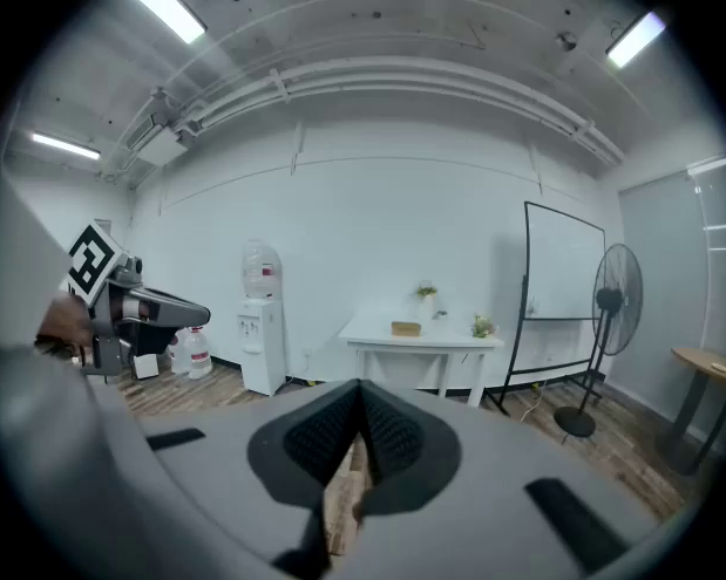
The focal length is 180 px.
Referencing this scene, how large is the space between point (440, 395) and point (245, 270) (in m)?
2.009

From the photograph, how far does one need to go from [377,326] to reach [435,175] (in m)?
1.406

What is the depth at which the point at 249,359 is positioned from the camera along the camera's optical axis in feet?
4.396

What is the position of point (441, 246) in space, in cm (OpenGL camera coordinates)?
(65.4, 36.3, -138.9)

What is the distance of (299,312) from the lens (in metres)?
1.562

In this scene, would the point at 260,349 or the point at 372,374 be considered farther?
the point at 372,374

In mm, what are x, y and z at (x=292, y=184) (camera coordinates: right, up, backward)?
(-681, 1026, -1515)

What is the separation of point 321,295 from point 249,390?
1.154 meters

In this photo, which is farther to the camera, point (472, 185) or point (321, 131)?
point (321, 131)

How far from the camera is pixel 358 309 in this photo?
4.903 ft

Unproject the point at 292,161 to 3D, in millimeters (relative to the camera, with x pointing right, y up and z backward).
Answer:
(-709, 1305, -1501)

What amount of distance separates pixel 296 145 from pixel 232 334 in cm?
213.9

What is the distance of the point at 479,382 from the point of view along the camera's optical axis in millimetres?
849

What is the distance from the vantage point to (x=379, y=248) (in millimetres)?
1447

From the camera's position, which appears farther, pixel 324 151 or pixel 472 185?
pixel 324 151

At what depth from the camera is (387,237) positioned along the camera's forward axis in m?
1.435

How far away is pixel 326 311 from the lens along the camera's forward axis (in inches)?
60.22

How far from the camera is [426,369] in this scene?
4.748ft

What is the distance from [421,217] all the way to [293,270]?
1.210 meters

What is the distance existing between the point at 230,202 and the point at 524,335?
3.373m

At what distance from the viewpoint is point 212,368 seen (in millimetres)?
1616
